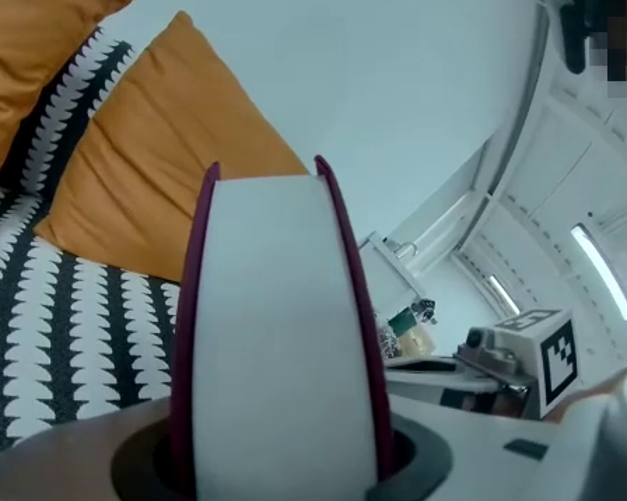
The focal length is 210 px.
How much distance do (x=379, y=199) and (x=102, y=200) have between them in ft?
3.974

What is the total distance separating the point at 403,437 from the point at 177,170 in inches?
13.33

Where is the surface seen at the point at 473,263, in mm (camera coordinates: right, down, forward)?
(4124, 216, 4937)

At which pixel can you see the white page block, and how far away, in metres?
[273, 347], 0.066 metres

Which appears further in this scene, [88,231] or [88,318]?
[88,231]

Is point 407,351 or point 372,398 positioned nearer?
point 372,398

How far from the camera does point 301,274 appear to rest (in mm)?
82

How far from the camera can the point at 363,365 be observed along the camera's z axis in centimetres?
6.6

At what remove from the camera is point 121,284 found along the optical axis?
0.697ft

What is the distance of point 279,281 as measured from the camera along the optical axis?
0.080 meters

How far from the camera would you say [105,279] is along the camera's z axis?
0.197m

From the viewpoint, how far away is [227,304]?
7.3cm

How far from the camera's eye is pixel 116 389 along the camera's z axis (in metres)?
0.127

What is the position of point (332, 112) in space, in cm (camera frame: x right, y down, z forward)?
(6.7, -42.7, 62.1)

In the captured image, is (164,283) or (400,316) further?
(400,316)

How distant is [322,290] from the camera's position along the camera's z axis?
7.9 centimetres

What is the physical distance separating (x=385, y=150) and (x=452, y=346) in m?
5.535

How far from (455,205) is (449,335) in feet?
11.545
